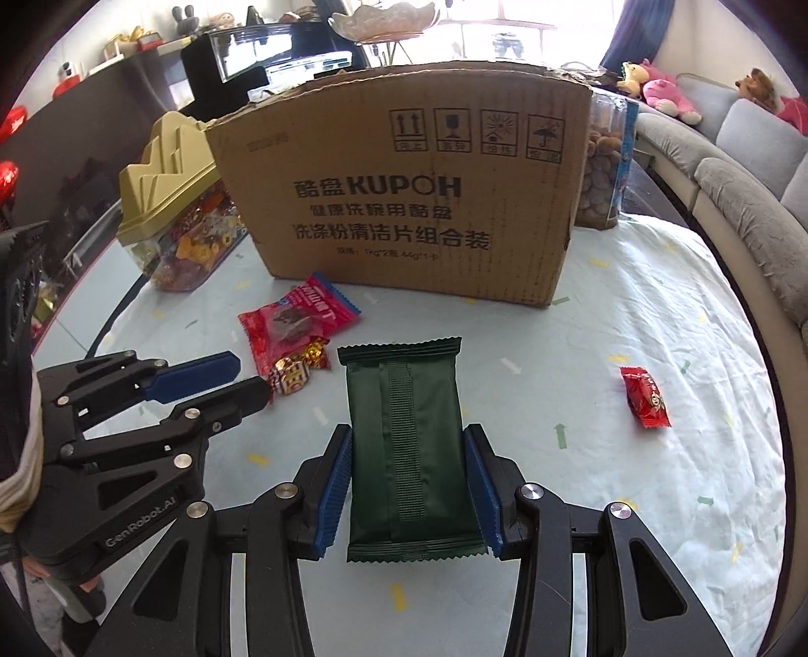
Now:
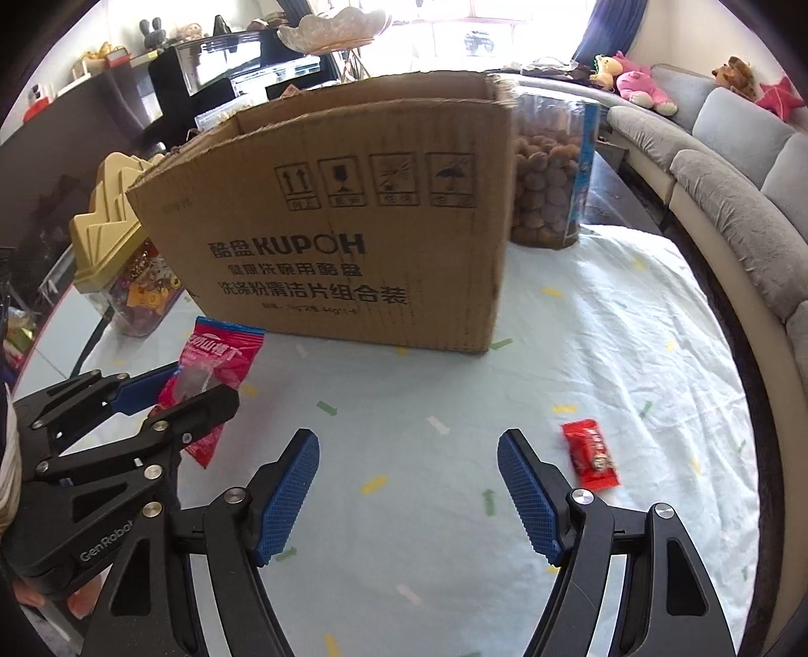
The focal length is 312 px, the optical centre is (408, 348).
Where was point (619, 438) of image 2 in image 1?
[665, 387]
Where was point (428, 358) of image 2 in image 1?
[497, 308]
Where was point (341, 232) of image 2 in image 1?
[441, 174]
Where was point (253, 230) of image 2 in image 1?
[350, 169]
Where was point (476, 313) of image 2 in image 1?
[548, 261]
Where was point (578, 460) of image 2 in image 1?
[635, 401]
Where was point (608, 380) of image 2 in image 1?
[653, 338]
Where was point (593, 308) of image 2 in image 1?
[635, 279]
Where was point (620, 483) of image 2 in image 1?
[671, 426]
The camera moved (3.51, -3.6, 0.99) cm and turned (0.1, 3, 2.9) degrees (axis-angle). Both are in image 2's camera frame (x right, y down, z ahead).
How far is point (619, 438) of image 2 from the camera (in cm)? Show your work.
Same point in image 1: (665, 387)
Lens distortion: too large to triangulate
Estimated depth ≈ 15.0 cm
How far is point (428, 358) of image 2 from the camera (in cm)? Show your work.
Same point in image 1: (497, 308)
Lens distortion: small
With the camera's turn undone = (497, 308) rotated by (-0.1, -3, -2.9) degrees = (477, 305)
Shift in y = 305 - 358 = -53 px
Pixels from centre = 305 - 348 = -43 px
Depth = (focal length * move down - pixels from centre * move ahead) / shift = (312 * (-3.6) - (-43) * 0.99) / (-53) = (-1123.2 - (-42.57)) / (-53) = -1080.63 / (-53) = 20.4 cm
